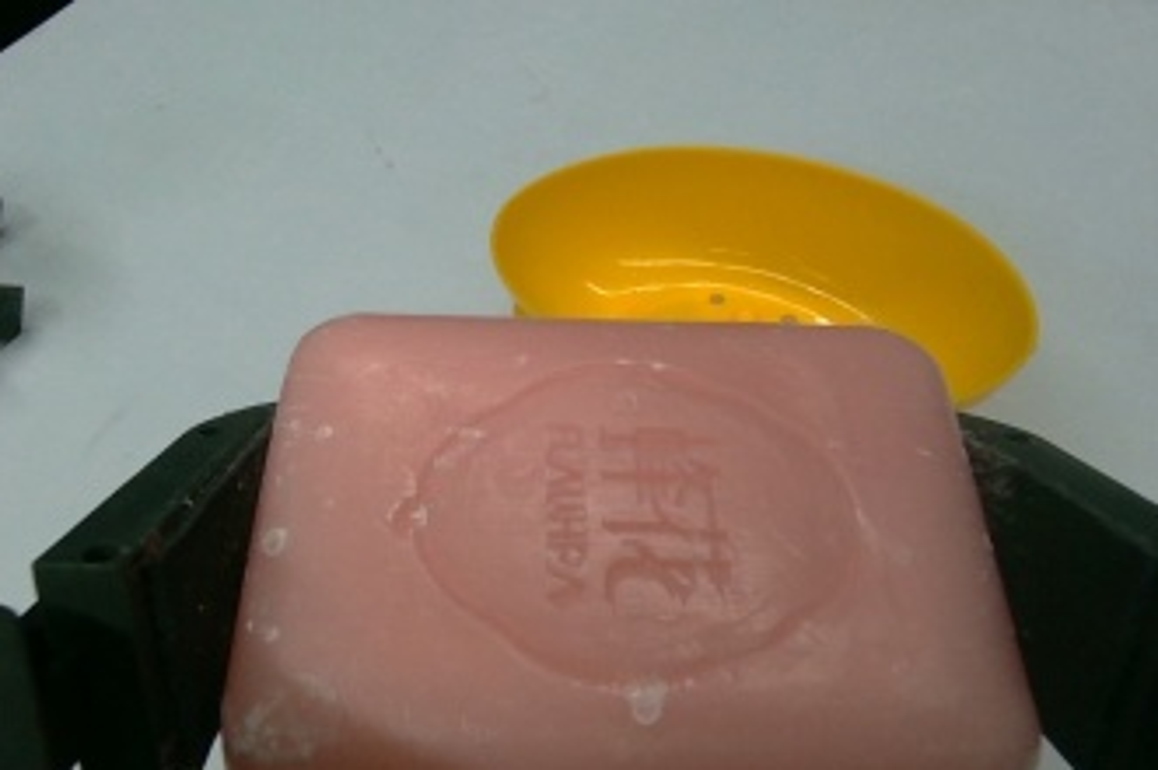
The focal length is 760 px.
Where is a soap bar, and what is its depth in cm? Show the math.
Position in the image: (624, 596)
Opposite edges: (251, 560), (996, 569)
Size in the image = sqrt((996 - 251)^2 + (569 - 560)^2) = 745 px
Actual size ≈ 7.3 cm
Distance = focal length * actual size / size in the image = 760 * 7.3 / 745 = 7.4 cm
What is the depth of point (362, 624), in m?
0.069
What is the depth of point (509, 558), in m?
0.072
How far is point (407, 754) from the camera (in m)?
0.064
